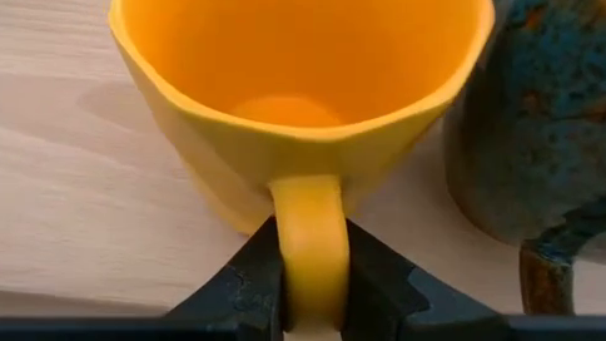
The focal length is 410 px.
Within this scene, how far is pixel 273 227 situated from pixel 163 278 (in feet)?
0.30

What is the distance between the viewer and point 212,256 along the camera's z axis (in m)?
0.17

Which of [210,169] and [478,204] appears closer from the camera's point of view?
[210,169]

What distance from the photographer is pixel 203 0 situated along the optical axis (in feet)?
0.40

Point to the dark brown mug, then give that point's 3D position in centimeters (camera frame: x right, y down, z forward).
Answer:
[570, 82], at (5.6, -1.9, 8.9)

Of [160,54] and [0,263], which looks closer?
[160,54]

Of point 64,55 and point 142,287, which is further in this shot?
point 64,55

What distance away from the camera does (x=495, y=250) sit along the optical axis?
18.3 cm

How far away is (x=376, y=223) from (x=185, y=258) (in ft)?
0.27

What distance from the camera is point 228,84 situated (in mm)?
159

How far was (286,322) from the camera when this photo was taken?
82mm

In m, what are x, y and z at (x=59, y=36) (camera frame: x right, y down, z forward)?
(-0.134, -0.073, 0.211)

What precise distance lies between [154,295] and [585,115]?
15.3 centimetres

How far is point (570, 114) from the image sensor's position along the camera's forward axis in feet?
0.31

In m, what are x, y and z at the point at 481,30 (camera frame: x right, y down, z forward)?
(0.037, -0.029, 0.086)

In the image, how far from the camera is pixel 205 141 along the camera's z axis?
78mm

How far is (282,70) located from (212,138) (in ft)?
0.31

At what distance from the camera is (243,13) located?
5.42 inches
